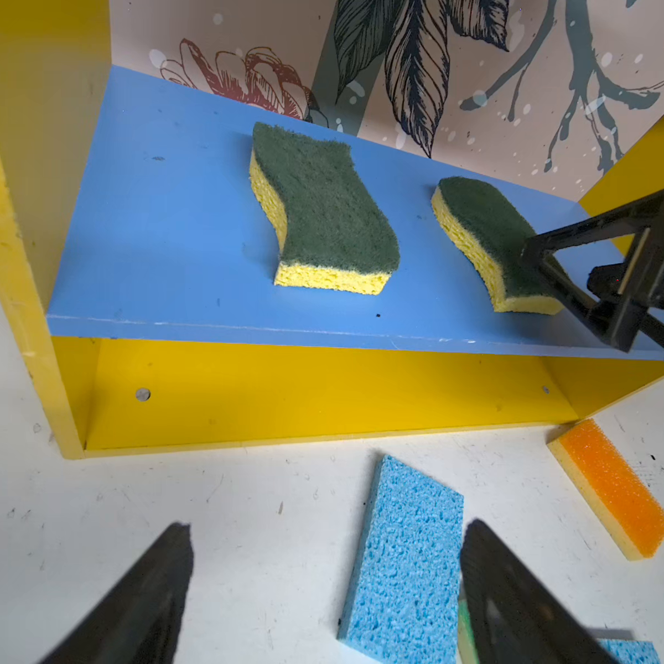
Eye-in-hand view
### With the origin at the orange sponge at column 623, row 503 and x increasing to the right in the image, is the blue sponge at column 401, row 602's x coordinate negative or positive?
Negative

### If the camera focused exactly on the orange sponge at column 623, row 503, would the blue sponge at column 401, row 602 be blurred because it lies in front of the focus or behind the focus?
In front of the focus

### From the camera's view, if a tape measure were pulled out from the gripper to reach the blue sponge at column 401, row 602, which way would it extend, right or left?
Right

